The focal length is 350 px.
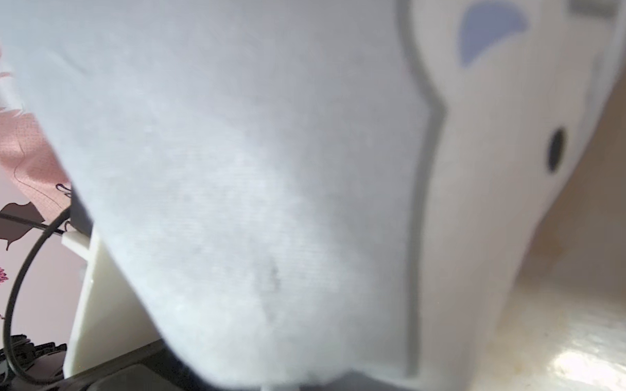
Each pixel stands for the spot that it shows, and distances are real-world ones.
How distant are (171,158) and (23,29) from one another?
29 millimetres

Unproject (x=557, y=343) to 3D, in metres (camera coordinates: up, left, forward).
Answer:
(-0.048, -0.085, 0.119)

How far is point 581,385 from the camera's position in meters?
0.114

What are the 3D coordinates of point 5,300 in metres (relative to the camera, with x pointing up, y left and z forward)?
(-0.184, 0.573, 0.604)

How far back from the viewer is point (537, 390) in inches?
4.88

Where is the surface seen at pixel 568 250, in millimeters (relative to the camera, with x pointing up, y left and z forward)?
(-17, -84, 117)

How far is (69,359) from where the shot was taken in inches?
5.07

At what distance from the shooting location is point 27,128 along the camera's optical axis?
0.976 ft

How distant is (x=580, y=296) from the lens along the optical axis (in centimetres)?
11.4

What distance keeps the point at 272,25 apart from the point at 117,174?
0.032 meters

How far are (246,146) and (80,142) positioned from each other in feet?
0.091

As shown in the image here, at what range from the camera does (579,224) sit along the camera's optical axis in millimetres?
114

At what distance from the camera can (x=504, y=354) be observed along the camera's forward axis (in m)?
0.133

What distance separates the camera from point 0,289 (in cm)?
60.2

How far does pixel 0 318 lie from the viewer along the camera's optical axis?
598 mm

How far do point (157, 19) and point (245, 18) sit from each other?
1.3 cm

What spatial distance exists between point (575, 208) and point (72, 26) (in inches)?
5.43
